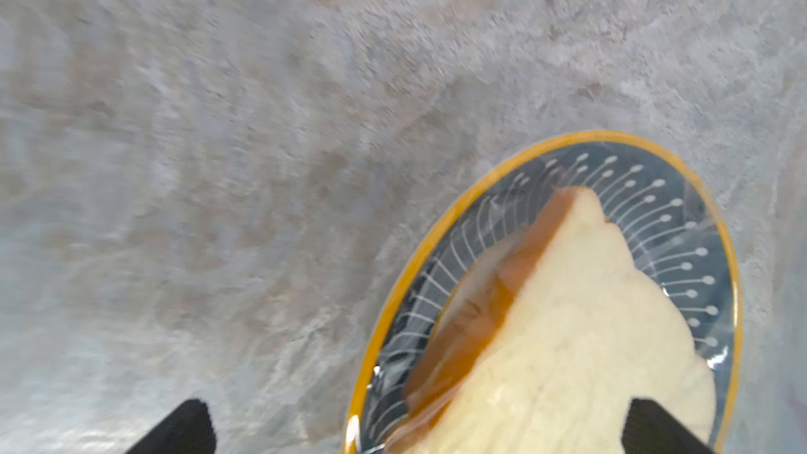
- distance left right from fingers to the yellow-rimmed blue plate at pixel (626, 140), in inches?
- That's 3.2 in to the right.
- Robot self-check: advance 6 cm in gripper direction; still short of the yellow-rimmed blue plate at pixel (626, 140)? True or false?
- true
